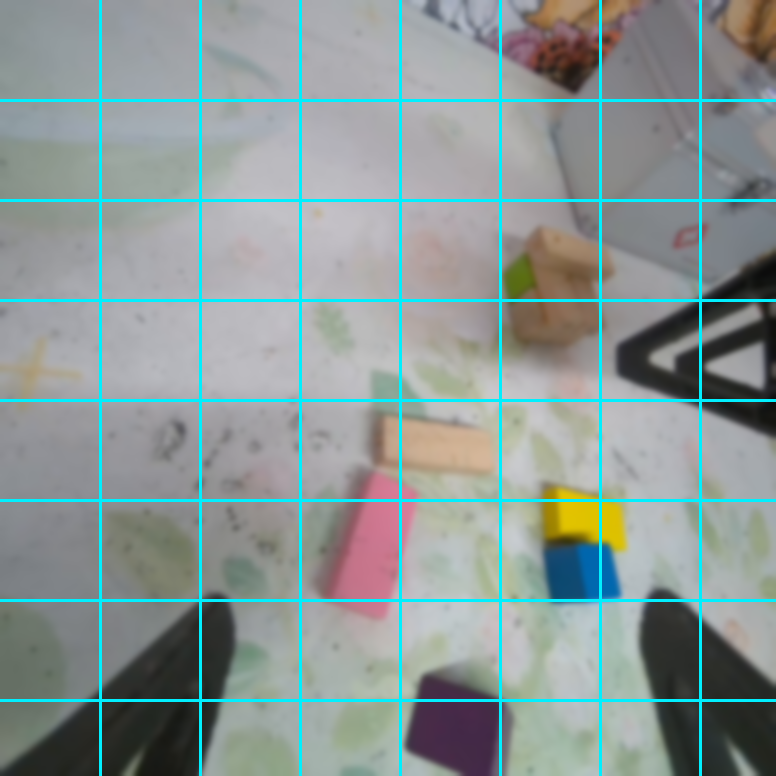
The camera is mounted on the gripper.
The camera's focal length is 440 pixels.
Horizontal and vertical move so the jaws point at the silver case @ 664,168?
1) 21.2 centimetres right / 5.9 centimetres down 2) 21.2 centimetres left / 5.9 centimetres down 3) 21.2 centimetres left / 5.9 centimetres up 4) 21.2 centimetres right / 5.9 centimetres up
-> 4
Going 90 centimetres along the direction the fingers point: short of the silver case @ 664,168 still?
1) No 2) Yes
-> 1
